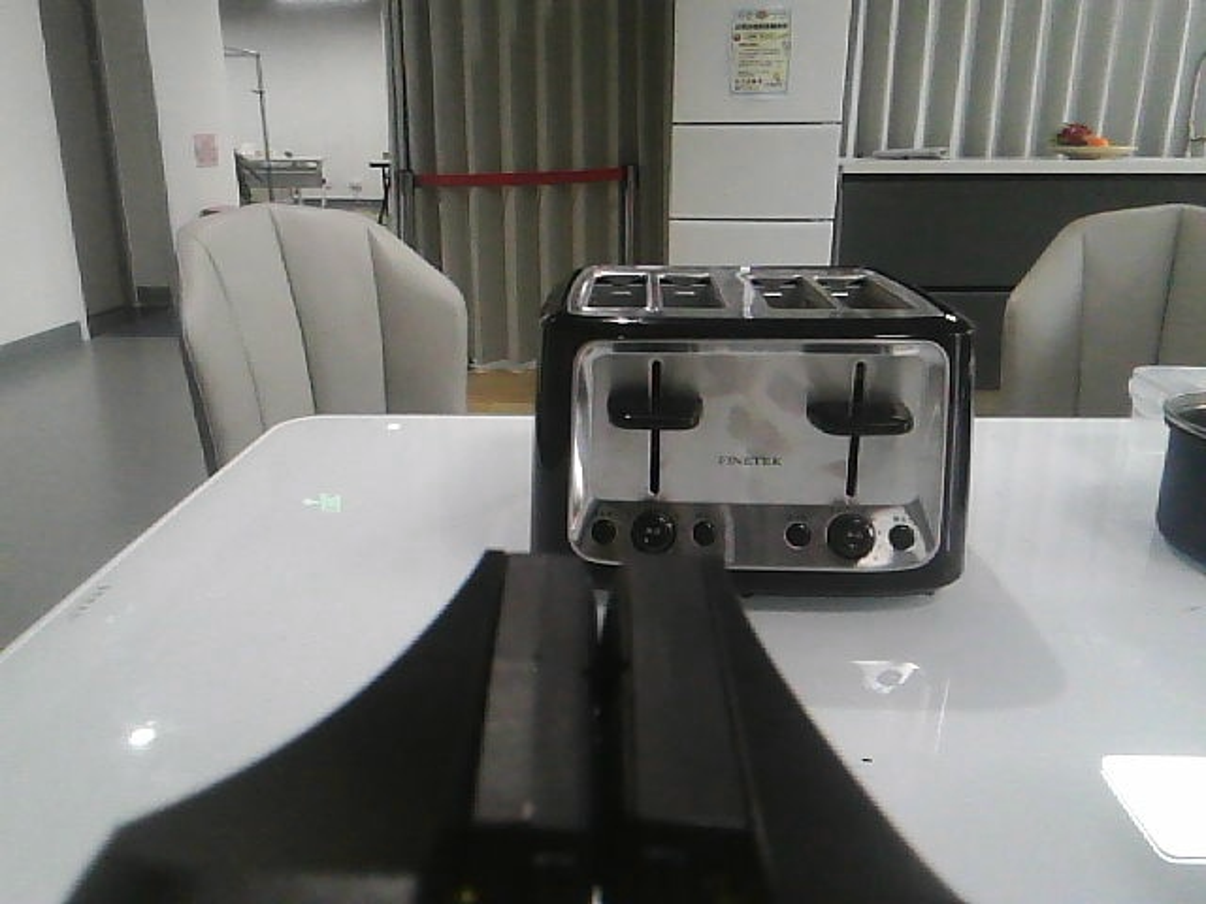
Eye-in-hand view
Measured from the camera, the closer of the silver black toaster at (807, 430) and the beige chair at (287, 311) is the silver black toaster.
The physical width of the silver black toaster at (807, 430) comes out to 25.0 cm.
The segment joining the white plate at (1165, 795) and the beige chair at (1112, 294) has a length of 144.4 cm.
